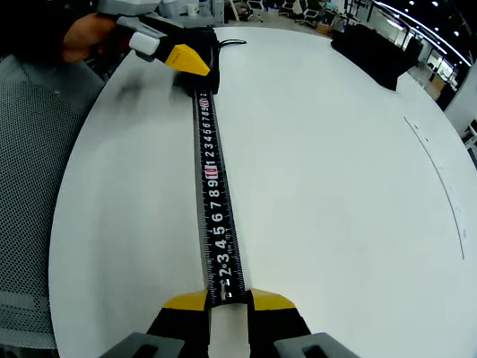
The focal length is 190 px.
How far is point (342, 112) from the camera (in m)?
0.210
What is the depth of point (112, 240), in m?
0.144
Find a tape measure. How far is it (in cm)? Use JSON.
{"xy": [219, 240], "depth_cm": 12.7}
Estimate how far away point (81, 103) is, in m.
0.226
